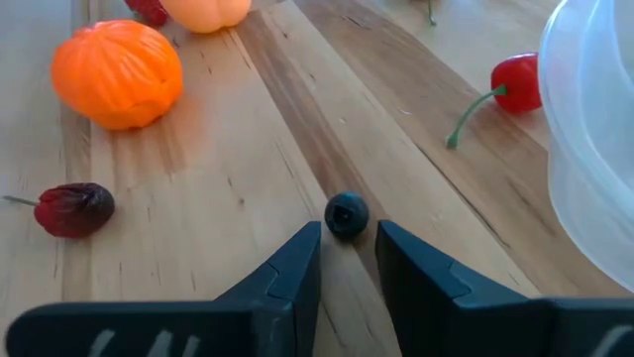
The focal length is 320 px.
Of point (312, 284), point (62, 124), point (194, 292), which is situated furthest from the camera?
point (62, 124)

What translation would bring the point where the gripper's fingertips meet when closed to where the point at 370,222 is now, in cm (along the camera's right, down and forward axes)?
(0.8, -0.3, 0.9)

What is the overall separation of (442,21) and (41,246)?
8.93 inches

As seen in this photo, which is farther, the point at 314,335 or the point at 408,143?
the point at 408,143

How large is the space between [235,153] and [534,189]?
4.77 inches

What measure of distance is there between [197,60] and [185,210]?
10.2cm

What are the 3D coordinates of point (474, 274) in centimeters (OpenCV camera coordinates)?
(3.3, 2.0, 6.9)

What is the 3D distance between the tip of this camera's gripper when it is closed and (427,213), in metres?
0.031

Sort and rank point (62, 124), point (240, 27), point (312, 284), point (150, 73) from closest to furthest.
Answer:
point (312, 284)
point (150, 73)
point (62, 124)
point (240, 27)

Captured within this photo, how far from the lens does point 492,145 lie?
13.5cm

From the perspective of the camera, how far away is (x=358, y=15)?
7.98 inches

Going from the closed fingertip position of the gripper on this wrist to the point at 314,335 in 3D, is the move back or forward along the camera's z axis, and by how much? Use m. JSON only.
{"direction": "back", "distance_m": 0.019}

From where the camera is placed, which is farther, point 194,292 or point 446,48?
point 446,48

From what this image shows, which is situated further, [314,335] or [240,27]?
[240,27]

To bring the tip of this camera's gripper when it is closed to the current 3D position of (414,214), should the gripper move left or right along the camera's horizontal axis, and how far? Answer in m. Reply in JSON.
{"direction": "right", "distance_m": 0.024}

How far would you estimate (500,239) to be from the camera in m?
0.111

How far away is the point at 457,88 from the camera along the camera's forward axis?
0.156 m

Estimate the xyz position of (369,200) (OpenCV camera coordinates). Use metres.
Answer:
(0.018, 0.008, 0.124)

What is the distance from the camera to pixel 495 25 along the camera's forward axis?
0.608 feet

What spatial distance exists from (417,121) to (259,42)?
0.109m

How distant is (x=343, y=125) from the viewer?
148 millimetres

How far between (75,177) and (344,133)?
0.395 feet

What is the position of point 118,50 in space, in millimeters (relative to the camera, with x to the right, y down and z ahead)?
(-85, -55, 135)

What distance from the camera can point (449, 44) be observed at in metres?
0.178

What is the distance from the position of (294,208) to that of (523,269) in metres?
0.080

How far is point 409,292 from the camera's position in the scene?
0.077m

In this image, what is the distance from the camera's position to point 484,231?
0.113m
